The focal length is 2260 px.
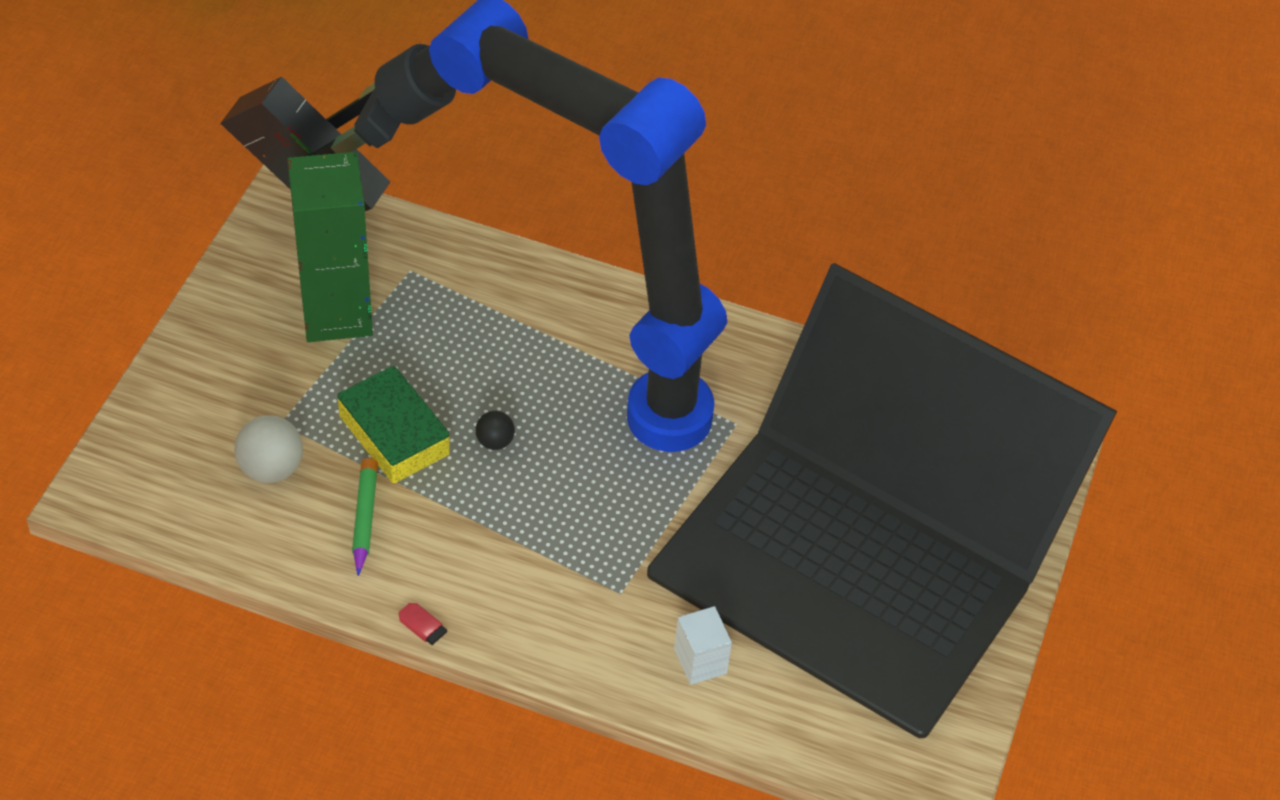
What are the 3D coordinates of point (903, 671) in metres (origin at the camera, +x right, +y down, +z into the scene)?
(0.248, 0.255, 2.126)

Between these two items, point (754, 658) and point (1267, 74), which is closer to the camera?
point (754, 658)

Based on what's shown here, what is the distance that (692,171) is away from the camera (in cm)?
348.5

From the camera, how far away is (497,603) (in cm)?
216.4

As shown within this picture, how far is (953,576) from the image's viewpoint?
219.4cm

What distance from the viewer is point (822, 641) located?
84.33 inches

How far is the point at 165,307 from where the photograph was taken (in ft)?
10.71

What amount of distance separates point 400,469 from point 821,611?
43.7 cm

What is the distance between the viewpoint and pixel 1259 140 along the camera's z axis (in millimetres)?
3591

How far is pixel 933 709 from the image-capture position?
2.10 m

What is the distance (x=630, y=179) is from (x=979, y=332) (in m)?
1.39

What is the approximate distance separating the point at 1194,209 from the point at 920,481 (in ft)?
4.73

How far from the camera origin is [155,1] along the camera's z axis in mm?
3658

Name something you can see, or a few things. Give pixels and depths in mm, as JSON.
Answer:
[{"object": "laptop", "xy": [888, 502], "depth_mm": 2244}, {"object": "marker", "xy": [364, 512], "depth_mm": 2200}]

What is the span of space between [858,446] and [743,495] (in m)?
0.12

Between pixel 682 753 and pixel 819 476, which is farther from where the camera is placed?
pixel 819 476

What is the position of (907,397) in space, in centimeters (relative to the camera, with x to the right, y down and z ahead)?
(26.2, -0.2, 221.5)

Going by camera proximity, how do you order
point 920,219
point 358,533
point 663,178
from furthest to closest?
point 920,219 > point 358,533 > point 663,178
